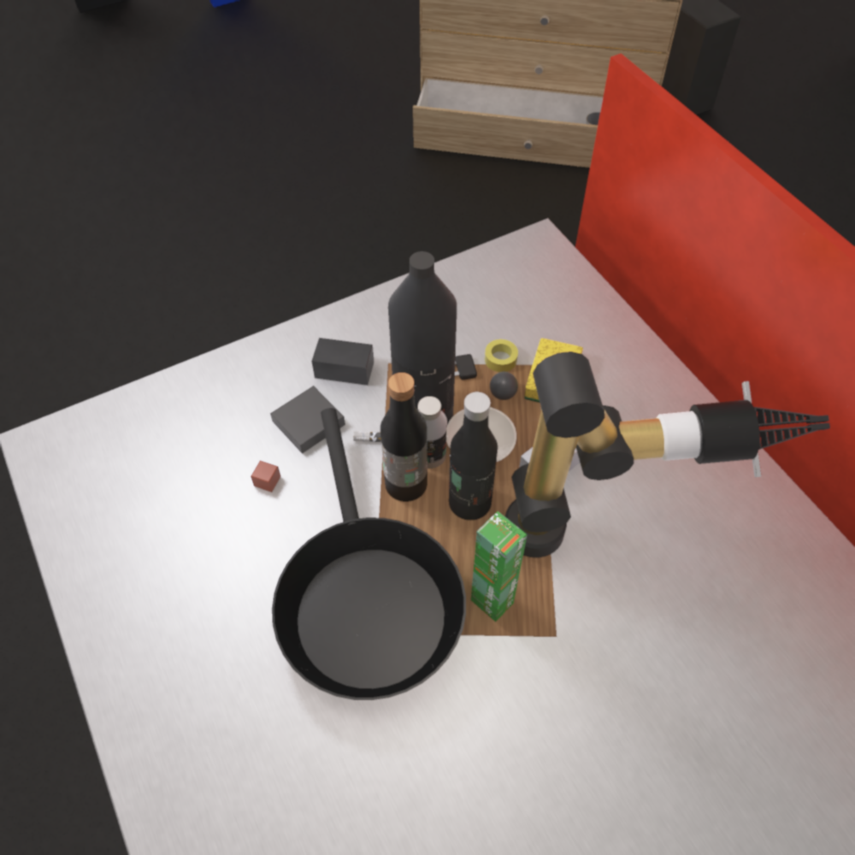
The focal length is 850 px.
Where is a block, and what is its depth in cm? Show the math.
Pixel: (343, 361)
Edge pixels: (313, 357), (373, 365)
Apparent span = sqrt((373 - 313)**2 + (365 - 357)**2) = 61 px
True span ~ 9.0 cm
Depth = focal length * true span / apparent span = 850 * 9.0 / 61 = 125.4 cm
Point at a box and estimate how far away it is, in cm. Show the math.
Pixel: (303, 419)
Edge pixels: (284, 434), (330, 403)
Apparent span = sqrt((330 - 284)**2 + (434 - 403)**2) = 55 px
True span ~ 8.2 cm
Depth = focal length * true span / apparent span = 850 * 8.2 / 55 = 126.7 cm
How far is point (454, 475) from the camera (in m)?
1.09
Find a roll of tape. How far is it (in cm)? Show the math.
Pixel: (498, 362)
Edge pixels: (485, 355), (517, 355)
Apparent span = 517 - 485 = 32 px
True span ~ 5.0 cm
Depth = focal length * true span / apparent span = 850 * 5.0 / 32 = 132.8 cm
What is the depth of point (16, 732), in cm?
179.1
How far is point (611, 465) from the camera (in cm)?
100.7
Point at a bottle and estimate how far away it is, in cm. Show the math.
Pixel: (425, 333)
Edge pixels: (390, 336), (454, 338)
Apparent span = sqrt((454 - 390)**2 + (338 - 336)**2) = 64 px
True span ~ 8.3 cm
Depth = focal length * true span / apparent span = 850 * 8.3 / 64 = 110.2 cm
